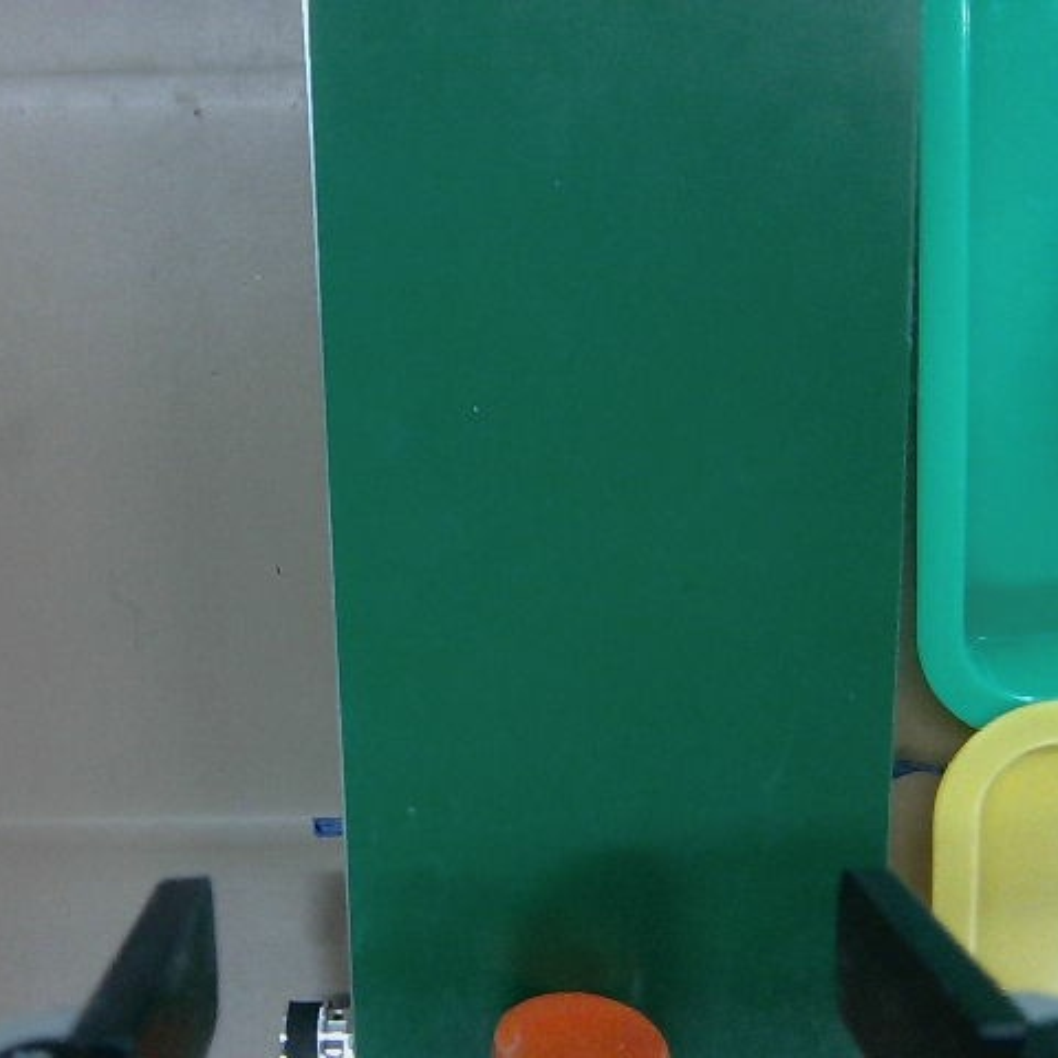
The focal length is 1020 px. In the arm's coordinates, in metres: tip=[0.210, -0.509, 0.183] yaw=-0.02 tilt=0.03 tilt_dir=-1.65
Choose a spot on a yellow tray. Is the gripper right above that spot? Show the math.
Yellow tray: at (1041, 805)
Spot straight below the gripper: (493, 699)
Error right in the image ≈ 0.189 m
Error up in the image ≈ -0.060 m
Image right, in the arm's axes = (cos(yaw), sin(yaw)) = (cos(-0.02), sin(-0.02)) = (1.000, -0.020)
Image up, in the arm's axes = (-sin(yaw), cos(yaw)) = (0.020, 1.000)
Move = error right × image right + error up × image up = 0.189 × (1.000, -0.020) + (-0.060) × (0.020, 1.000) = (0.188, -0.064) m
Target = tip + move = (0.210, -0.509) + (0.188, -0.064) = (0.398, -0.573) m
Distance to move = √(0.188² + (-0.064)²) = 0.199 m
Lined up (within 0.02 m)? 0.199 ≥ 0.02, so no
